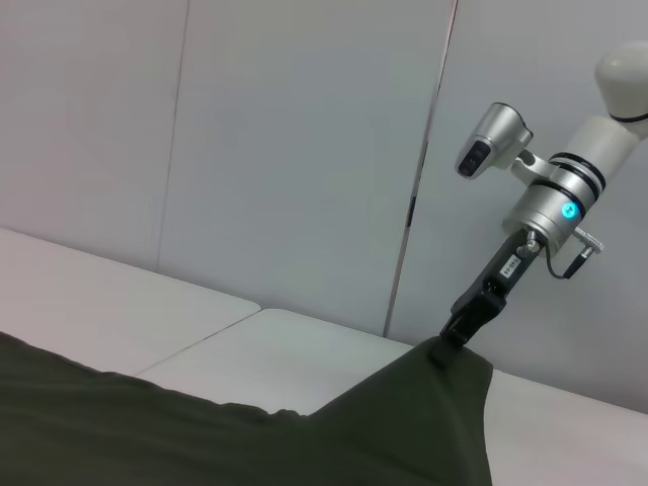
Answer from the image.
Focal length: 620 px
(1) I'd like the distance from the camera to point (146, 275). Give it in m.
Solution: 0.917
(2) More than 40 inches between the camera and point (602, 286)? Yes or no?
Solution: no
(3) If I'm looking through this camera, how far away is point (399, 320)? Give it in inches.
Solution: 32.6
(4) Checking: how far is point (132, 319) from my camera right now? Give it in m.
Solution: 0.740
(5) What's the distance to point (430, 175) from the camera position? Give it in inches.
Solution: 30.9
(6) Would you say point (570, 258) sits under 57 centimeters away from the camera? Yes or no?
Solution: no
